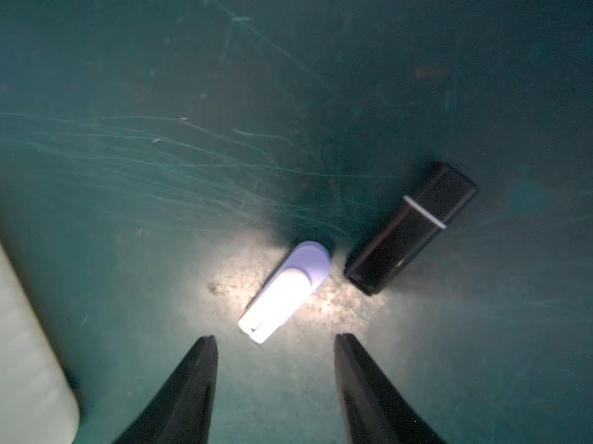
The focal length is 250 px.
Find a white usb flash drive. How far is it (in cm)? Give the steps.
Pixel: (283, 292)
Edges: (270, 276), (301, 305)
Span in the image = sqrt((301 - 270)**2 + (305 - 276)**2) = 42 px
Physical span ~ 2.0 cm
Distance from the camera = focal length * physical span / span in the image = 250 * 2.0 / 42 = 11.9 cm
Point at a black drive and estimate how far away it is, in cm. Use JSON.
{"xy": [412, 228], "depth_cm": 9.9}
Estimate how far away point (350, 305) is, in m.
0.12
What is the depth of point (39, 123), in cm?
15.0
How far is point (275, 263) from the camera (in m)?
0.13
